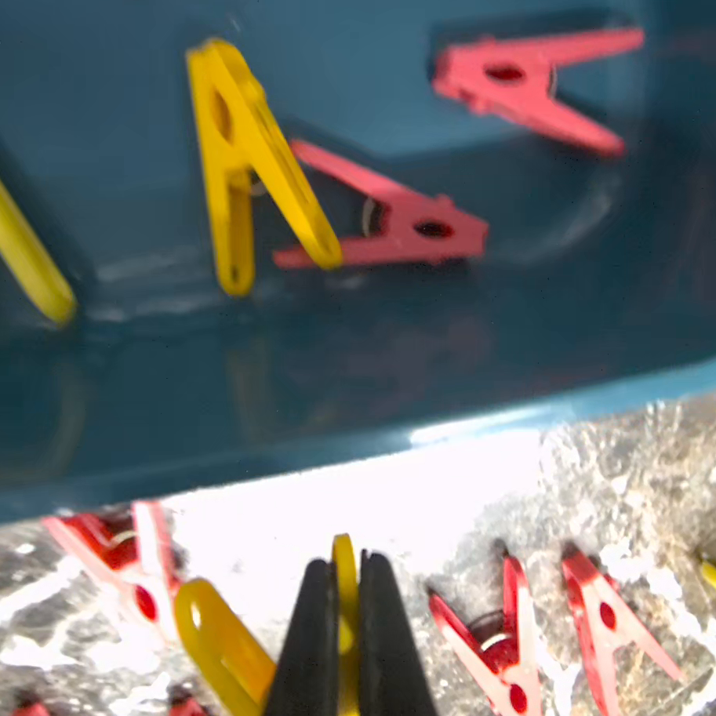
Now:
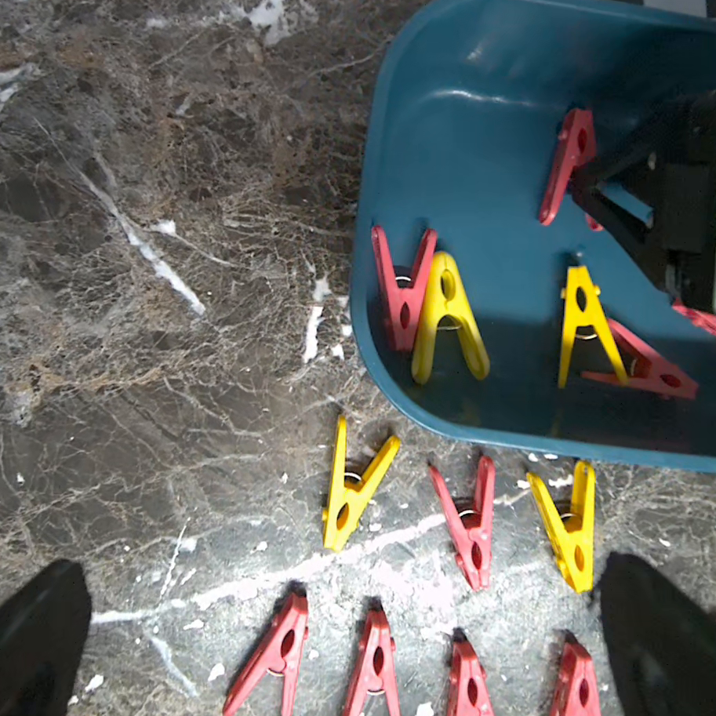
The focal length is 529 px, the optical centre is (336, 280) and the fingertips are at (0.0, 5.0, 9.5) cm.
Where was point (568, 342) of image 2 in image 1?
[219, 207]
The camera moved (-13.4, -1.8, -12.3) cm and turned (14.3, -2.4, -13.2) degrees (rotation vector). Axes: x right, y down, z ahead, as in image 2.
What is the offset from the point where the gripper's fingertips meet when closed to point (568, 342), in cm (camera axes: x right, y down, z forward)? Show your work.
Match in image 1: (219, 207)
Lens distortion: small
With the camera's turn undone = (219, 207) rotated by (-14.3, 2.4, 13.2) degrees = (247, 317)
Disparity in x = 247 - 568 = -321 px
Pixels from centre = 247 - 336 = -89 px
Depth = (focal length * move right - pixels from centre * move ahead) / disparity = (529 * (-13.4) - (-89) * (-12.3)) / (-321) = (-7088.6 - 1094.7) / (-321) = -8183.3 / (-321) = 25.5 cm
Right of the camera: about 11.2 cm
Down from the camera: about 2.8 cm
Offset = (right, down, depth) - fingertips = (11.2, 2.8, 25.5) - (0.0, 5.0, 9.5) = (11.2, -2.2, 16.0) cm
If I closed now, would that point be between the fingertips? no
